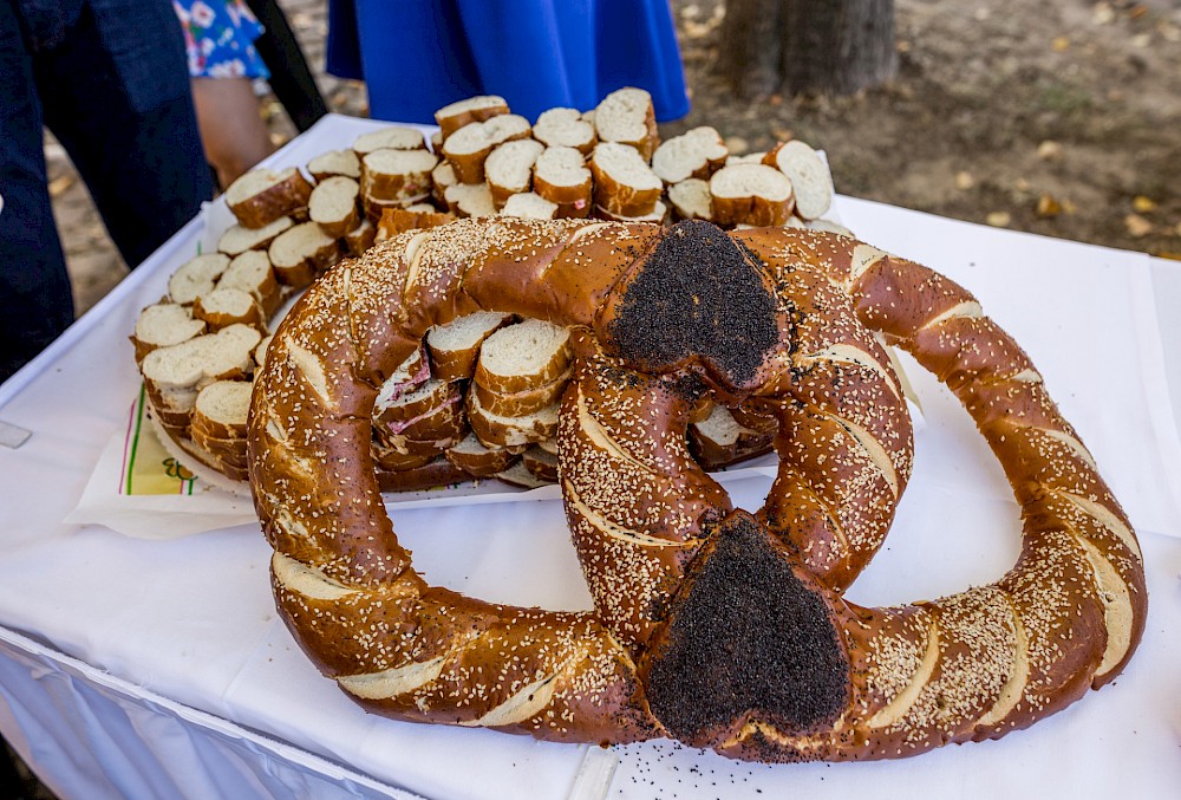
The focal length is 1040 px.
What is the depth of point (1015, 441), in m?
0.801
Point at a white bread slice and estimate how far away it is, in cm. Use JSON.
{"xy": [203, 359], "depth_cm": 85.7}
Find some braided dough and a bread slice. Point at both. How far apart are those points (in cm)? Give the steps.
Braided dough: at (667, 524), depth ~ 70.4 cm
Bread slice: at (523, 357), depth ~ 78.6 cm
Offset in the image plane ~ 15.5 cm
Depth offset = 78.6 - 70.4 = 8.2 cm
Straight-line distance = sqrt(offset in the image plane**2 + depth offset**2) = sqrt(15.5**2 + 8.2**2) = 17.5 cm
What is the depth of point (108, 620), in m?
0.777
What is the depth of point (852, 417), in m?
0.732
